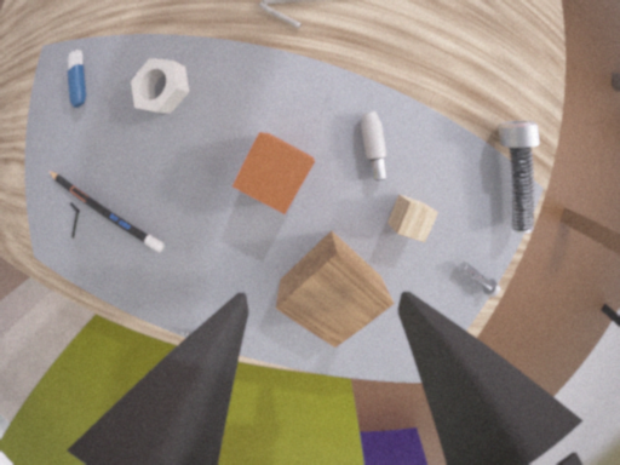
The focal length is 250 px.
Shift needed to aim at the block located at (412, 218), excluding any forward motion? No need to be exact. Right: 2 inches and up: 2 inches
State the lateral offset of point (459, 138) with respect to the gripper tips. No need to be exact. Right: 4 inches
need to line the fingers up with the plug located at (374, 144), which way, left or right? Right
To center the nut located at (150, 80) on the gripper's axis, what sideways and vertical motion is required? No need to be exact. Left: 4 inches and up: 5 inches
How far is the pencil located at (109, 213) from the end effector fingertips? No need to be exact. 7 inches
